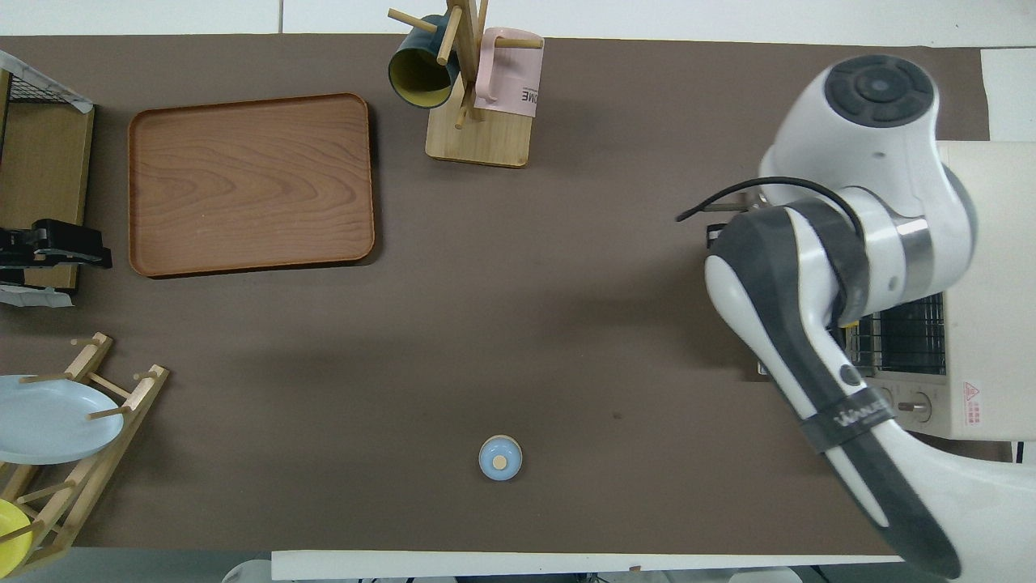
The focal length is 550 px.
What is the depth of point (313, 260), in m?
0.847
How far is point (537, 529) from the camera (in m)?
0.817
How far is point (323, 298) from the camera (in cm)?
85.0
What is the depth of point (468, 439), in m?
0.837
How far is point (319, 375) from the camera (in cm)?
84.2
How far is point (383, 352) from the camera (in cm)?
84.4
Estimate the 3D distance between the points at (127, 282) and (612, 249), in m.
0.746
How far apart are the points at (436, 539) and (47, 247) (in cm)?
59.8
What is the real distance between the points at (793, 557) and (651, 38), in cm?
82.2
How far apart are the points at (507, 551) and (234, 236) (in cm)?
62.8
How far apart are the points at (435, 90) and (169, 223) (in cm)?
47.1
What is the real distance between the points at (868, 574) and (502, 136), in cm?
161.3
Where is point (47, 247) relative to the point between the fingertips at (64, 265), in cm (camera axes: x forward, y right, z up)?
-9.9, 6.6, 1.1
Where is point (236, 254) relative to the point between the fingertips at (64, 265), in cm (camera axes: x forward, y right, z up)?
27.0, 4.2, 3.0
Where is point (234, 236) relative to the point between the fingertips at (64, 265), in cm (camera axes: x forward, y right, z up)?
27.2, 3.8, 5.7
